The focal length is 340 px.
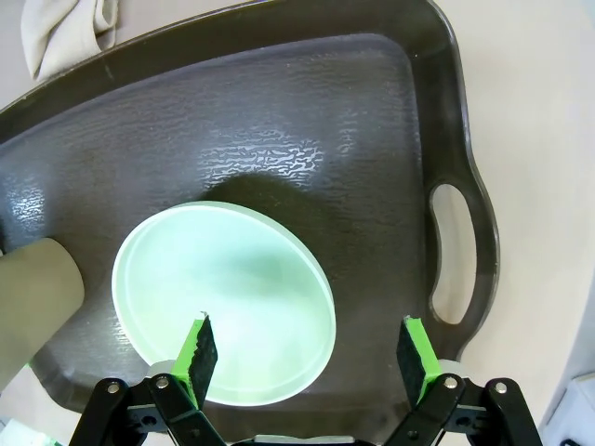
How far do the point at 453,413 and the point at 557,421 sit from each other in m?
2.15

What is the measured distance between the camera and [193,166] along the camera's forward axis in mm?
184

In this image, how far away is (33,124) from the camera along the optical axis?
0.19m

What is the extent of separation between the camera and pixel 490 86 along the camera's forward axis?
0.16 meters

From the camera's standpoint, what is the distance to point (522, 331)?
20.4 cm

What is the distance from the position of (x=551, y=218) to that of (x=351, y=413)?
20.3 cm

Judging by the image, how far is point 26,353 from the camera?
15.3 cm

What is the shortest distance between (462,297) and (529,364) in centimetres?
10.7

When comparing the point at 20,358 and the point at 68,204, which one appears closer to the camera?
the point at 20,358

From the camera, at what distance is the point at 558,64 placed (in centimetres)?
14.3

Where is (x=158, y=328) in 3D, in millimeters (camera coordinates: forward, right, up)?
(177, -81, -57)

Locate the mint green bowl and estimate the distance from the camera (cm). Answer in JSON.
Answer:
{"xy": [224, 301], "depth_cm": 17.5}

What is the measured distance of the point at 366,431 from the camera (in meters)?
0.22

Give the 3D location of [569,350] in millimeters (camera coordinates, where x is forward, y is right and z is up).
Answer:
(206, 230, -104)

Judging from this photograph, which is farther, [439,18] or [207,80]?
[207,80]

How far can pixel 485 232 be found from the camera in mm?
151

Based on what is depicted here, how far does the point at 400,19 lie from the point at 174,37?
114 millimetres

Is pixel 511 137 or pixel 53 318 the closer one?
pixel 511 137
